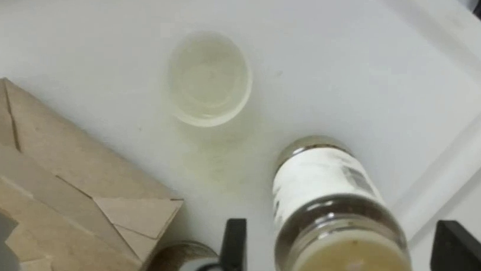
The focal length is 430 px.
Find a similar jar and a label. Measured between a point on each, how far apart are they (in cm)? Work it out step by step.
Similar jar: pixel (340, 251), depth ≈ 12.7 cm
Label: pixel (322, 174), depth ≈ 16.7 cm
Gap across the image ≈ 2.5 cm
Depth gap = 16.7 - 12.7 = 4.0 cm
Total distance = sqrt(gap across the image^2 + depth gap^2) = sqrt(2.5^2 + 4.0^2) = 4.7 cm
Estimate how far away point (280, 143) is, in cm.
22.4
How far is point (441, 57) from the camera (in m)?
0.209
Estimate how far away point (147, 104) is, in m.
0.220
